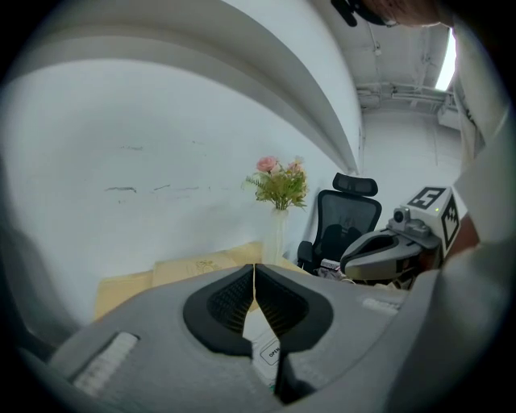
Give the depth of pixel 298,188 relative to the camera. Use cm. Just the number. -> 28.1
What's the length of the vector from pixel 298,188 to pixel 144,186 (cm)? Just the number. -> 38.2
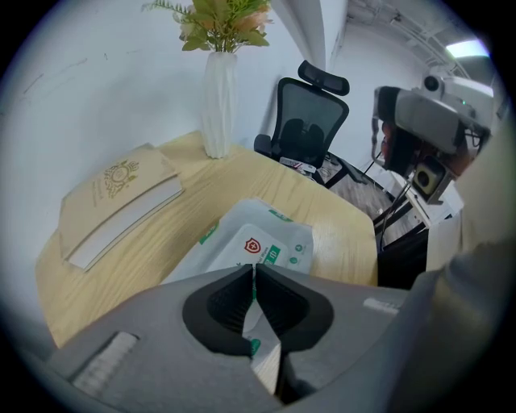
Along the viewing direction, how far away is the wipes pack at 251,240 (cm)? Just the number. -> 12.4
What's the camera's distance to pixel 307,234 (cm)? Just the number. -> 14.8
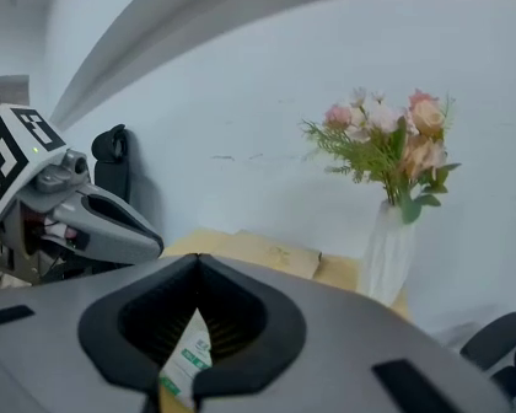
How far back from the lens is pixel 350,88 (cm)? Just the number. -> 33.4
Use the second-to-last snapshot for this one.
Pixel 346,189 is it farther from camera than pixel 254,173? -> Yep
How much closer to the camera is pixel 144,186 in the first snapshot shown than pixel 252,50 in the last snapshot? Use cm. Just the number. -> 12.5
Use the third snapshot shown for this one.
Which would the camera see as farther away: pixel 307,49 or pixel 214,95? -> pixel 214,95
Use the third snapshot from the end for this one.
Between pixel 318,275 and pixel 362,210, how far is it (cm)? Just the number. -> 59.9
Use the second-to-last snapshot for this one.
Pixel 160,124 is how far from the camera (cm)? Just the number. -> 23.1
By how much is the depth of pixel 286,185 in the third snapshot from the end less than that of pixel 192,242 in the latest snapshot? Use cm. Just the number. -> 30.3
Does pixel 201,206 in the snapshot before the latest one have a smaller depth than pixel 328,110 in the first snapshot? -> Yep
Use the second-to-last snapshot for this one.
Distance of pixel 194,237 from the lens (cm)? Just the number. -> 15.4
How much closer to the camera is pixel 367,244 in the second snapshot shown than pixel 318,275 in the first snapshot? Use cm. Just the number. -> 50.1
